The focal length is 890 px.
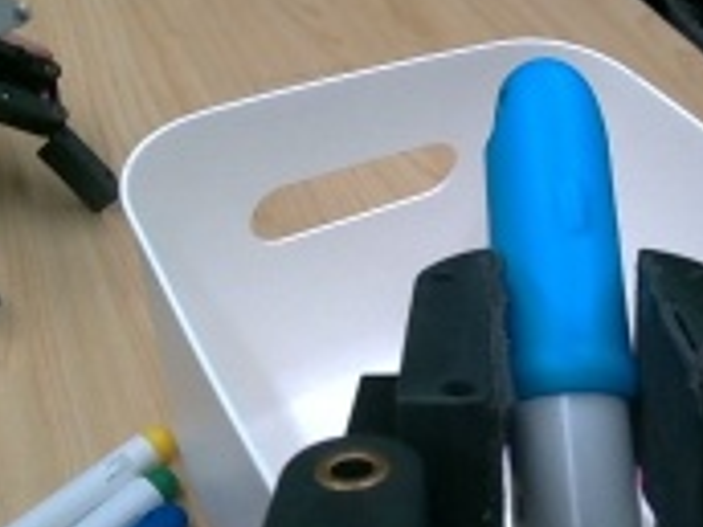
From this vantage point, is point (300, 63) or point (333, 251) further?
point (300, 63)

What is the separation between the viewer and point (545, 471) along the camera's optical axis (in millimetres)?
91

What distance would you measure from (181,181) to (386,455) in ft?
0.714

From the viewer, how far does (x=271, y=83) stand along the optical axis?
1.780 feet

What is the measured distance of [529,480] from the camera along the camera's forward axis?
3.62 inches

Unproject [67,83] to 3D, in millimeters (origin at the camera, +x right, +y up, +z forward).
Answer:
(-157, 102, 532)

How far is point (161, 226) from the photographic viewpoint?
27.6cm

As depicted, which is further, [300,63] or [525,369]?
[300,63]

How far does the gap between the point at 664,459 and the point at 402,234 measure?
269 mm

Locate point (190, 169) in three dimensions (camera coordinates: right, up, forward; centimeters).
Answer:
(-4.7, 2.8, 27.8)

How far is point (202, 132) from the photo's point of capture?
0.896 ft

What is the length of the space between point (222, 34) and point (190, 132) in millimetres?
327

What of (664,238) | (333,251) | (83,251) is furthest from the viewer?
(83,251)

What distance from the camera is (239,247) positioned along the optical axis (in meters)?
0.312

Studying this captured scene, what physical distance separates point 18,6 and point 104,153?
12.2 centimetres

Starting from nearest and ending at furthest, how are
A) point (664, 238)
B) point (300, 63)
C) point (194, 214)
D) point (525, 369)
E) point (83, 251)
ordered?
point (525, 369) → point (194, 214) → point (664, 238) → point (83, 251) → point (300, 63)

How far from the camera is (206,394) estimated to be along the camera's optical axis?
0.721ft

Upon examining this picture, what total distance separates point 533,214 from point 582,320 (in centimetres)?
2.0

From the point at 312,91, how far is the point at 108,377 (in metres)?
0.170

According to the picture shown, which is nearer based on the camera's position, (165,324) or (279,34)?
(165,324)

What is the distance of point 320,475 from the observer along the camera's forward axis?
6.9cm

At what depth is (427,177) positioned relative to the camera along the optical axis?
48.9cm

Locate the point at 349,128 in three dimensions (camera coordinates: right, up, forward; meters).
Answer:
(0.000, 0.045, 0.301)
